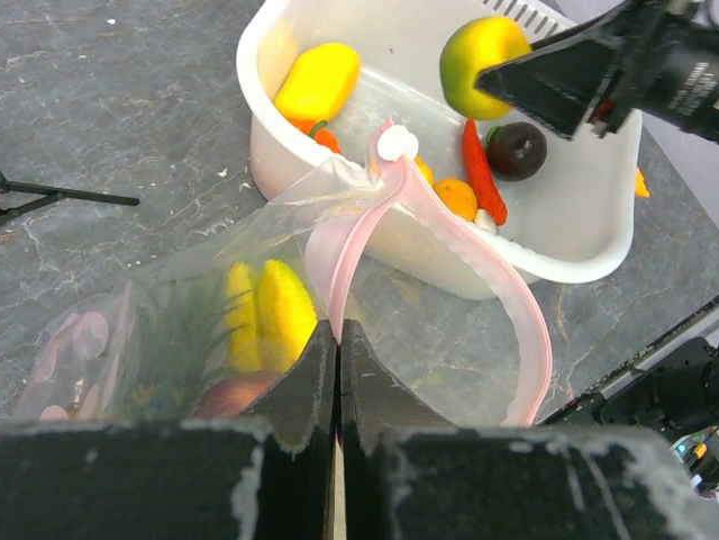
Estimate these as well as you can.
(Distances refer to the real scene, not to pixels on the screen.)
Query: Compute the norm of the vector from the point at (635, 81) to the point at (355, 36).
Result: I get 31.4 cm.
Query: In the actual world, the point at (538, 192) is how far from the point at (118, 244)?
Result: roughly 43.3 cm
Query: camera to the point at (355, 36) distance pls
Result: Estimated at 52.1 cm.
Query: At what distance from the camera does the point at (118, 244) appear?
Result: Depth: 40.7 cm.
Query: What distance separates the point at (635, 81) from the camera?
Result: 29.7 cm or so.
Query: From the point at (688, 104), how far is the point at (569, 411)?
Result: About 31.1 cm apart.
